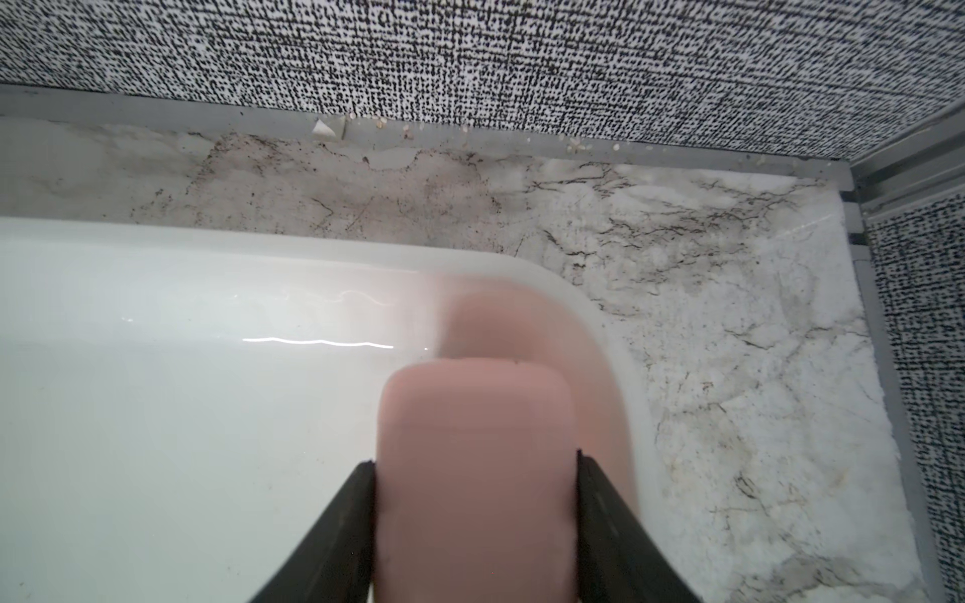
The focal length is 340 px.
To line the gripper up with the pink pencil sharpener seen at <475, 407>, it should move 0cm to the right and 3cm up.
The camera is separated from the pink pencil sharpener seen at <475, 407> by 8cm.
